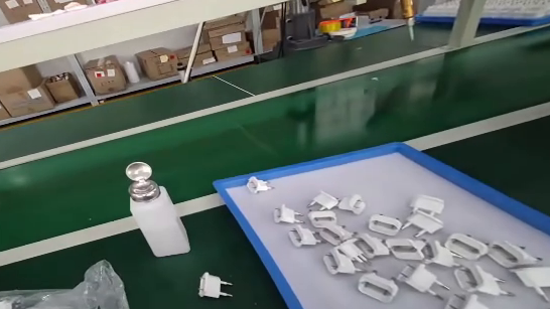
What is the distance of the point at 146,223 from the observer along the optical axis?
1.357 ft

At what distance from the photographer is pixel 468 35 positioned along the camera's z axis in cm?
122.9

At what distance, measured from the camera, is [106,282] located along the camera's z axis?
333 millimetres

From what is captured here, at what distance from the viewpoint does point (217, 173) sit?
146.2 cm

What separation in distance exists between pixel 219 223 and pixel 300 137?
5.431ft

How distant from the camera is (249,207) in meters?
0.56

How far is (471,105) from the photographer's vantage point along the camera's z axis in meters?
1.62

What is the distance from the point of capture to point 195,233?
0.53 meters

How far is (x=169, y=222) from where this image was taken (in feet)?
1.42

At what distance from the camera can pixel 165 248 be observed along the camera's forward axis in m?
0.46

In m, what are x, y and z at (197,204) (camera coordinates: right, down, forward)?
(-0.130, 0.118, 0.554)

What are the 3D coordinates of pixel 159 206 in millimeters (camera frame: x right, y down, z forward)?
(-149, 95, 408)

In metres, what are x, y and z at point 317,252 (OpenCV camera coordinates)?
(0.048, 0.172, 0.487)
